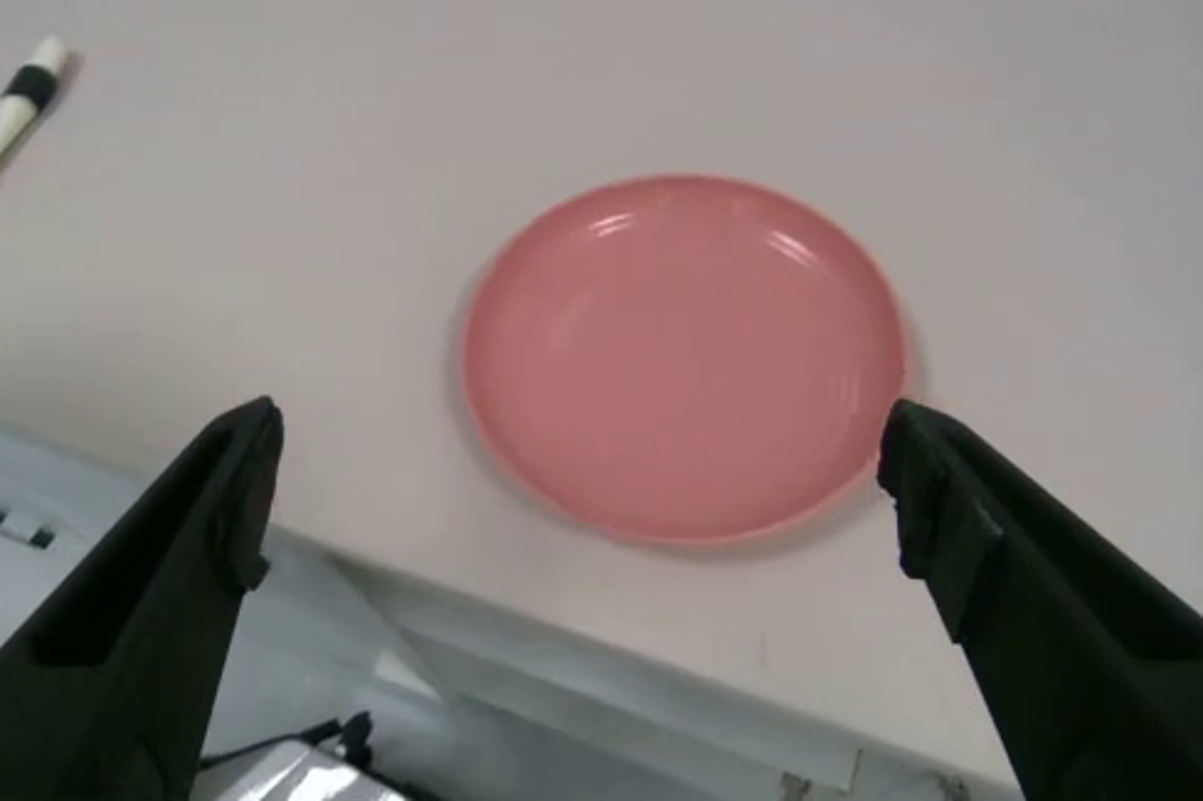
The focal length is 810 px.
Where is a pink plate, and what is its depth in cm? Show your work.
Location: (686, 348)
Edge pixels: (462, 361), (905, 361)
Size in the image = 905 - 462 = 443 px
Physical size ≈ 16.7 cm
Distance from the camera = focal length * physical size / size in the image = 810 * 16.7 / 443 = 30.5 cm
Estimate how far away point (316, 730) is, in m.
1.01
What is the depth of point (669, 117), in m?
0.39
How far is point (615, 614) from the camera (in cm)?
28.4
